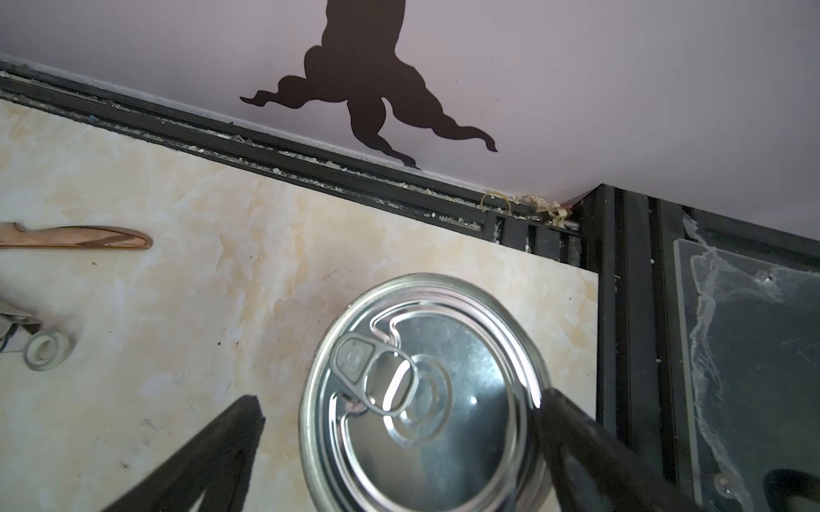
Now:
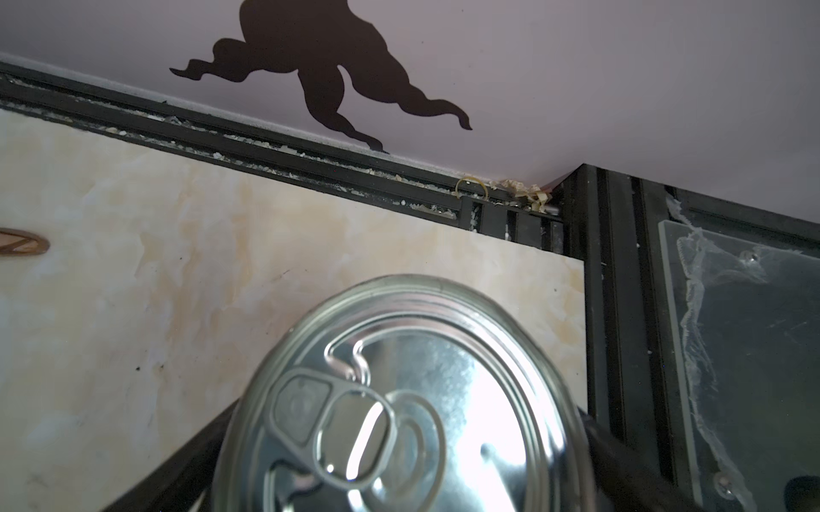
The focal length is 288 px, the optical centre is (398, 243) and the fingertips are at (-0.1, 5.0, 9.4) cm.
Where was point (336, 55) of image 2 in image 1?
[381, 89]
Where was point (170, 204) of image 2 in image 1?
[242, 212]
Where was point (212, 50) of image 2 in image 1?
[277, 84]
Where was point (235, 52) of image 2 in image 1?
[296, 85]
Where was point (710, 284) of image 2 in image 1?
[722, 301]
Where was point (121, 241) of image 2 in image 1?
[205, 241]
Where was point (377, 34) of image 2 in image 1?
[418, 75]
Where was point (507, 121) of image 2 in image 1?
[530, 145]
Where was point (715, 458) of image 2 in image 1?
[716, 459]
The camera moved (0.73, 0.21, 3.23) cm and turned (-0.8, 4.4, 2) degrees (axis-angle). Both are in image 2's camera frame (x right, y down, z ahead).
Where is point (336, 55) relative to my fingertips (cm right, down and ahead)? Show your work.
Match in image 1: (381, 89)
Lens distortion: small
With the camera's turn undone = (381, 89) rotated by (0.8, -4.4, -2) degrees = (353, 84)
Parallax in y = 84 - 55 = 29 px
Pixels from centre = 84 - 243 = -159 px
Depth = (focal length * move down - pixels from centre * move ahead) / parallax = (288 * 0.21 - (-159) * 3.23) / 29 = (60.48 - (-513.57)) / 29 = 574.05 / 29 = 19.8 cm
Right of the camera: about -4.2 cm
Down from the camera: about -12.1 cm
From the fingertips = (right, down, depth) - fingertips = (-4.2, -12.1, 19.8) - (-0.1, 5.0, 9.4) = (-4.1, -17.1, 10.4) cm
Between the fingers? no
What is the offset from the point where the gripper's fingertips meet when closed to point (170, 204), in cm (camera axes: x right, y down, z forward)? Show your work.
Match in image 1: (242, 212)
Lens distortion: small
With the camera's turn undone = (242, 212) rotated by (0.8, -4.4, -2) degrees = (211, 213)
Parallax in x = 211 - 170 = 41 px
Pixels from centre = 211 - 398 = -187 px
Depth = (focal length * move right - pixels from centre * move ahead) / parallax = (288 * 0.73 - (-187) * 3.23) / 41 = (210.24 - (-604.01)) / 41 = 814.25 / 41 = 19.9 cm
Right of the camera: about -15.8 cm
Down from the camera: about -2.5 cm
From the fingertips = (right, down, depth) - fingertips = (-15.8, -2.5, 19.9) - (-0.1, 5.0, 9.4) = (-15.7, -7.5, 10.5) cm
Between the fingers? no
